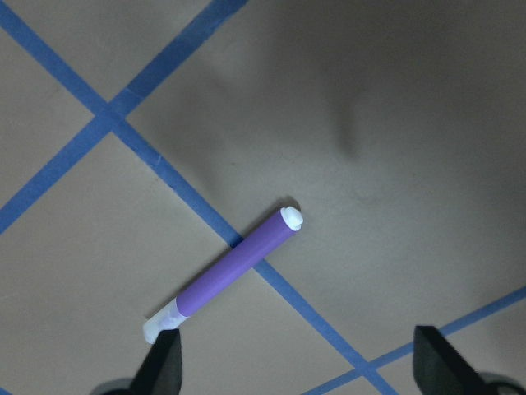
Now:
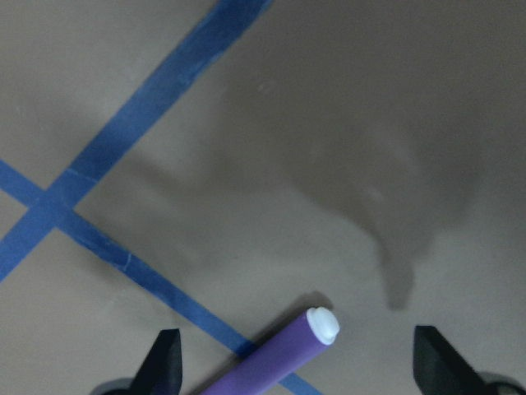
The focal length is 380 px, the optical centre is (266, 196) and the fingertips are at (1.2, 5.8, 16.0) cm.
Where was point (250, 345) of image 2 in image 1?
[239, 238]
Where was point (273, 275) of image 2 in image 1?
[258, 179]
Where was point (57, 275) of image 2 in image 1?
[106, 170]
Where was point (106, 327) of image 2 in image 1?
[134, 217]
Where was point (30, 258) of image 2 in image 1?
[90, 155]
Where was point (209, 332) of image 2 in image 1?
[210, 225]
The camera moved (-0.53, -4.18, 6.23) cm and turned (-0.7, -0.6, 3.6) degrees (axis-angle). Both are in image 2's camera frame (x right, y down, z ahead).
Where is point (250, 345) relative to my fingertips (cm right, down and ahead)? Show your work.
Match in image 1: (239, 238)
Lens distortion: small
Without the rotation = (239, 238) rotated by (0.7, 0.6, -3.6) degrees = (246, 235)
Shift in y = 235 − 345 = -110 px
Pixels from centre = 235 − 196 = 39 px
Depth = (focal length × move down − pixels from centre × move ahead) / shift = (380 × (-4.18) − 39 × 6.23) / (-110) = (-1588.4 − 242.97) / (-110) = -1831.37 / (-110) = 16.6 cm
Right of the camera = (x − centre x) × depth / focal length = (250 − 266) × 16.6 / 380 = -0.7 cm
Down from the camera = (y − centre y) × depth / focal length = (345 − 196) × 16.6 / 380 = 6.5 cm
Offset = (right, down, depth) − fingertips = (-0.7, 6.5, 16.6) − (1.2, 5.8, 16.0) = (-1.9, 0.7, 0.6) cm
Would the fingertips close on that exact spot? yes
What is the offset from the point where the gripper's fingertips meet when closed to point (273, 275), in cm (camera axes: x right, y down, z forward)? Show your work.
Match in image 1: (258, 179)
Lens distortion: small
Without the rotation = (258, 179) rotated by (0.7, 0.6, -3.6) degrees = (261, 175)
Shift in y = 175 − 275 = -100 px
Pixels from centre = 175 − 196 = -21 px
Depth = (focal length × move down − pixels from centre × move ahead) / shift = (380 × (-4.18) − (-21) × 6.23) / (-100) = (-1588.4 − (-130.83)) / (-100) = -1457.57 / (-100) = 14.6 cm
Right of the camera = (x − centre x) × depth / focal length = (273 − 266) × 14.6 / 380 = 0.3 cm
Down from the camera = (y − centre y) × depth / focal length = (275 − 196) × 14.6 / 380 = 3.0 cm
Offset = (right, down, depth) − fingertips = (0.3, 3.0, 14.6) − (1.2, 5.8, 16.0) = (-0.9, -2.8, -1.4) cm
Would the fingertips close on that exact spot? no
